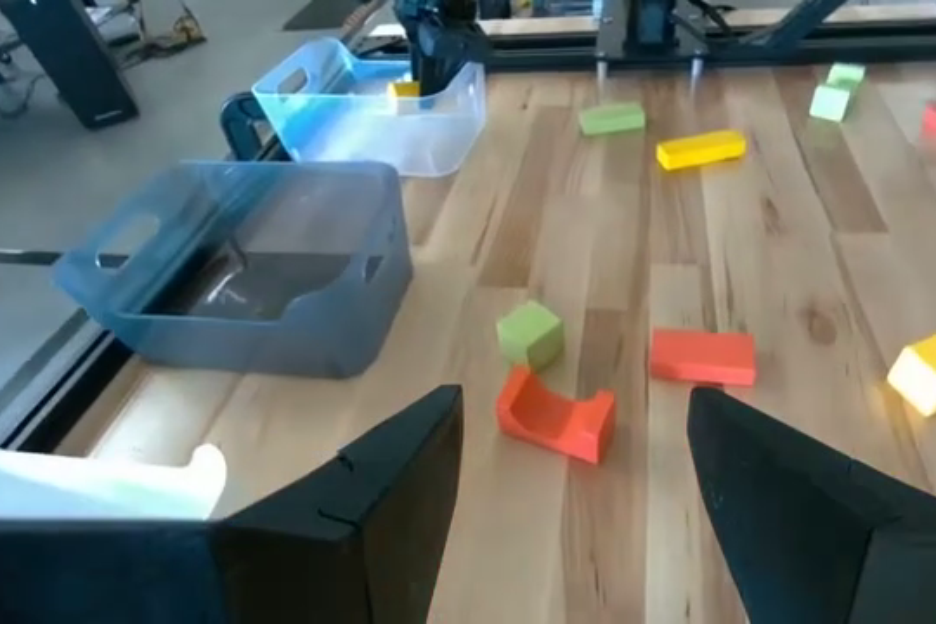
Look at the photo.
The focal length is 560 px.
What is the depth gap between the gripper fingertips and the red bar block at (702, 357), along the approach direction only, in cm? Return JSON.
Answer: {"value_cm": 21.0}
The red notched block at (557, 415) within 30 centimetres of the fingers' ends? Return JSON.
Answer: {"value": true}
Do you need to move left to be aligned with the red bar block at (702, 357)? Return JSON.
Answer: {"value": false}
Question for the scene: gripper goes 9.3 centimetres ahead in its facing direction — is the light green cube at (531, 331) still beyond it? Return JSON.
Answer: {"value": true}
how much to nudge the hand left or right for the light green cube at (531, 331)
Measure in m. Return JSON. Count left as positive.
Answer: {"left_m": 0.013}
